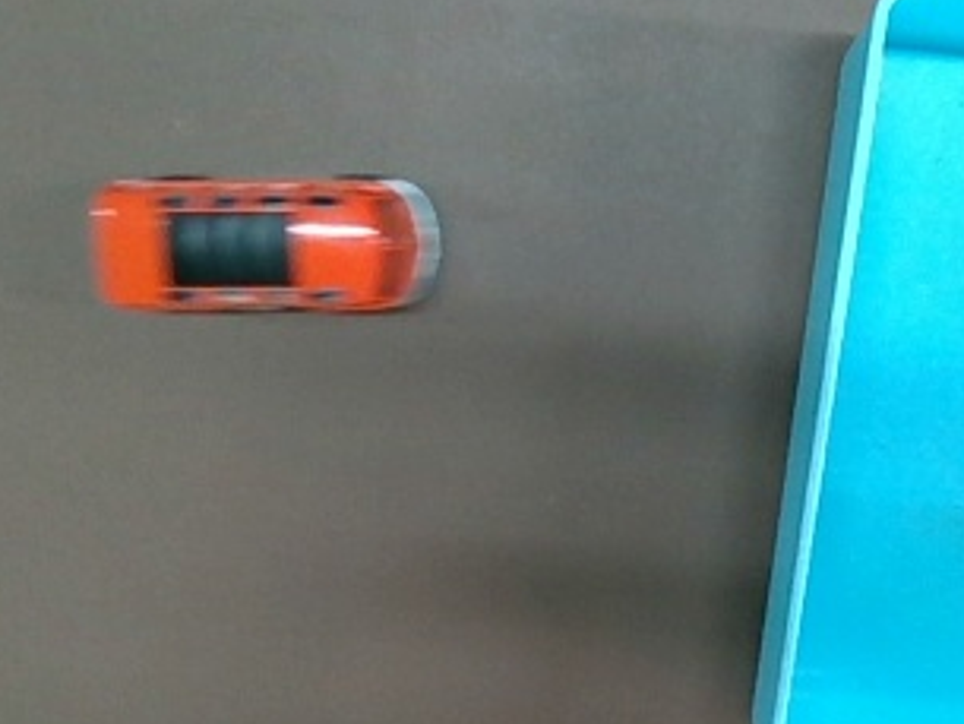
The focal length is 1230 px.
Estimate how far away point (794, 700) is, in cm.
55.2
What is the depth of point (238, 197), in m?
0.439
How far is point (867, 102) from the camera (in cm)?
39.4
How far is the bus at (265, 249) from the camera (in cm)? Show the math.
Physical size ≈ 4.7 cm
Edge pixels: (265, 181), (265, 311)
Size in the image = 311 - 181 = 130 px
Distance = focal length × physical size / size in the image = 1230 × 4.7 / 130 = 44.5 cm
